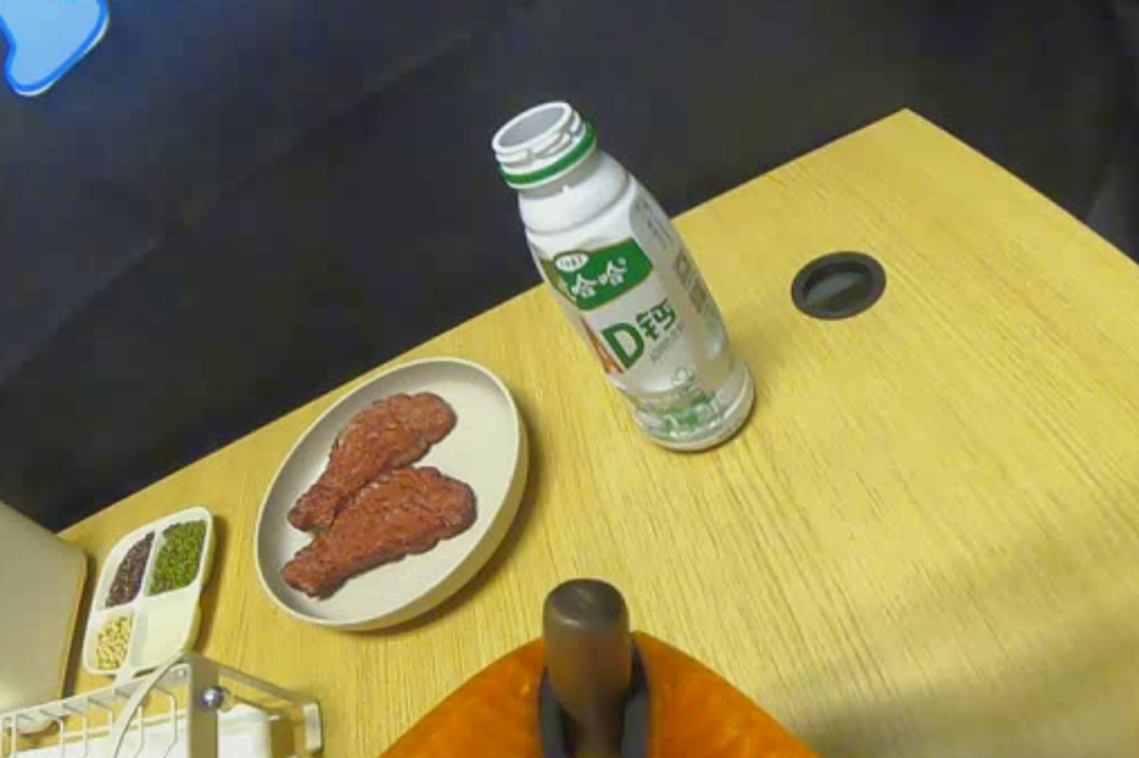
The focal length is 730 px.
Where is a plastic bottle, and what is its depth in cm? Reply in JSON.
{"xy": [613, 261], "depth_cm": 27.4}
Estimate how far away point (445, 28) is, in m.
0.461
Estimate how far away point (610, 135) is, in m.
0.532
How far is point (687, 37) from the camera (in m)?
0.490
